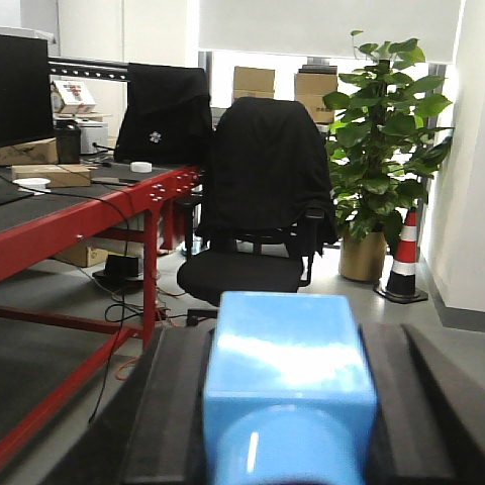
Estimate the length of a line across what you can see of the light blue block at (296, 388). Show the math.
Physical size ~ 2.8 cm
Edges: (204, 388), (375, 388)
Size in pixels = 375 - 204 = 171 px
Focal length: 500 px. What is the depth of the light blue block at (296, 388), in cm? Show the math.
Depth = focal length * physical size / size in pixels = 500 * 2.8 / 171 = 8.2 cm
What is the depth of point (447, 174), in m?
2.707
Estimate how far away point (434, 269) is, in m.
2.753
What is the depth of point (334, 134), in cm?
265.2
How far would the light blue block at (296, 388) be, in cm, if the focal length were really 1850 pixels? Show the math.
Depth = focal length * physical size / size in pixels = 1850 * 2.8 / 171 = 30.3 cm
